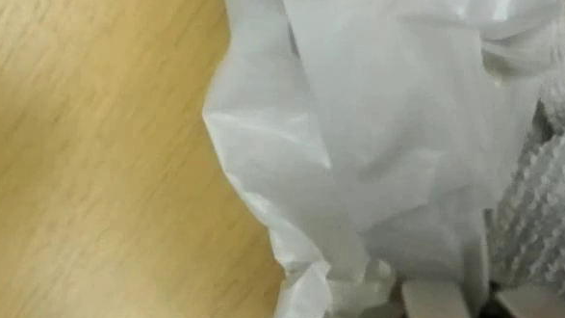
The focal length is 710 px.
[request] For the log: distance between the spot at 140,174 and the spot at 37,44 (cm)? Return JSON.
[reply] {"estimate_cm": 5.5}
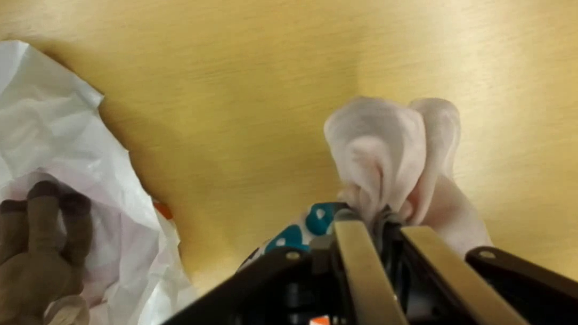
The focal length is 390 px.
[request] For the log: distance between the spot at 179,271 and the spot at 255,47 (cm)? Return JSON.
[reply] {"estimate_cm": 23.6}
